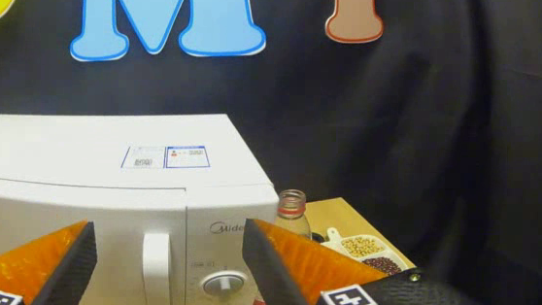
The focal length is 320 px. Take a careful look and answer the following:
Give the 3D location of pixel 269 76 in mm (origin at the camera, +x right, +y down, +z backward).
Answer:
(1, -154, -558)

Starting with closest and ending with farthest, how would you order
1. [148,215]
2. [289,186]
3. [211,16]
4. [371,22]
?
[148,215] < [211,16] < [371,22] < [289,186]

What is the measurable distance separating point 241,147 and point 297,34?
12.74 inches

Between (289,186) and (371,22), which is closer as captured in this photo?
(371,22)

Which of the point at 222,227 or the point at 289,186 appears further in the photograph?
the point at 289,186

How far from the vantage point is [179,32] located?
0.489 metres

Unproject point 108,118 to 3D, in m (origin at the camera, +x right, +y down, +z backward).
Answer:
(-0.227, -0.052, -0.403)

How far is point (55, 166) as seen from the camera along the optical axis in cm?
23.5

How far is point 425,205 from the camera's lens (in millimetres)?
720

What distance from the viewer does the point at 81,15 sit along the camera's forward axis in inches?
17.04

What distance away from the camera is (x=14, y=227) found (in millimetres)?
186

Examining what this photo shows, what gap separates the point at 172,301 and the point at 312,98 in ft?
1.517

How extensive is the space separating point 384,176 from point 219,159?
516mm

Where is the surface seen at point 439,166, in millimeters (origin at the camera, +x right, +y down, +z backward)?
(404, 56, -678)

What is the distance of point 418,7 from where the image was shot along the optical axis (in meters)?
0.568

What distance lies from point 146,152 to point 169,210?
0.107m

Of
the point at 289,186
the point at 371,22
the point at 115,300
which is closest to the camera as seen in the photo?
the point at 115,300

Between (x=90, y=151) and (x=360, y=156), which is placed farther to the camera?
(x=360, y=156)

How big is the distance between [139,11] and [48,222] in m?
0.439

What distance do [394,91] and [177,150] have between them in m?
0.494

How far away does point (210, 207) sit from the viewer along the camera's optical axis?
219mm

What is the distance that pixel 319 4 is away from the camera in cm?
52.8

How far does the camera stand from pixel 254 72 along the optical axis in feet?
1.799
